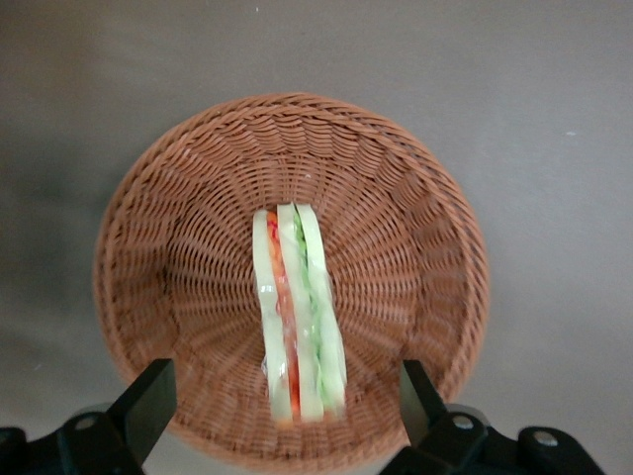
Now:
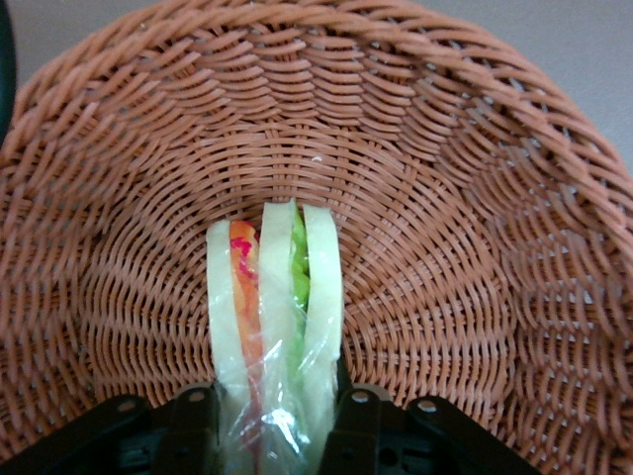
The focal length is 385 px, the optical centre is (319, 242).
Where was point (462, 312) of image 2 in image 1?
[390, 263]
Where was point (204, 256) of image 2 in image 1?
[244, 231]
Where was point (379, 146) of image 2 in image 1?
[343, 169]
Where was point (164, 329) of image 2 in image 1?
[219, 274]
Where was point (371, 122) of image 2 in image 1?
[338, 156]
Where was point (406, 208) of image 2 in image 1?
[357, 204]
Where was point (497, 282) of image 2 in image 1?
[410, 246]
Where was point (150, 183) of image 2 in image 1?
[210, 189]
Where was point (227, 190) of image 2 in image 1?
[257, 194]
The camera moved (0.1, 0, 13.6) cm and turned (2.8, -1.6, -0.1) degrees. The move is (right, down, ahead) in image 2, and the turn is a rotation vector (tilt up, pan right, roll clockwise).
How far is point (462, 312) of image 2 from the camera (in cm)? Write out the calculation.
In image 1: (390, 263)
Lens distortion: small
Without the rotation = (390, 263) rotated by (-2.8, 1.6, 0.1) degrees = (401, 282)
Parallax in x = 401 − 462 = -61 px
Pixels from centre = 401 − 319 = 82 px
Depth = (focal length × move right − pixels from centre × move ahead) ÷ parallax = (385 × 0.1 − 82 × 13.6) ÷ (-61) = (38.5 − 1115.2) ÷ (-61) = -1076.7 ÷ (-61) = 17.7 cm
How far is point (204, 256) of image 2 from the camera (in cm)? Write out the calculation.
In image 1: (244, 231)
Lens distortion: small
Without the rotation = (244, 231) rotated by (-2.8, 1.6, 0.1) degrees = (255, 250)
Parallax in x = 255 − 204 = 51 px
Pixels from centre = 255 − 319 = -64 px
Depth = (focal length × move right − pixels from centre × move ahead) ÷ parallax = (385 × 0.1 − (-64) × 13.6) ÷ 51 = (38.5 − (-870.4)) ÷ 51 = 908.9 ÷ 51 = 17.8 cm
